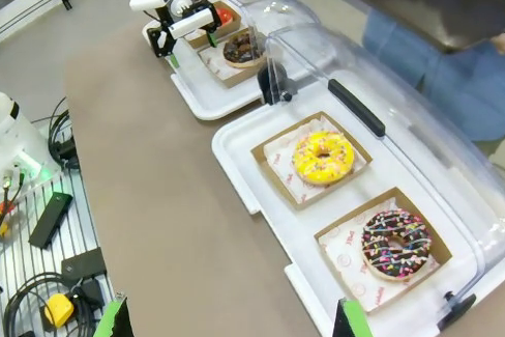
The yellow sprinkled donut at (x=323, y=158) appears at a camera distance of 54.1 cm.
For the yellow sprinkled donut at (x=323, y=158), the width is 9.2 cm.
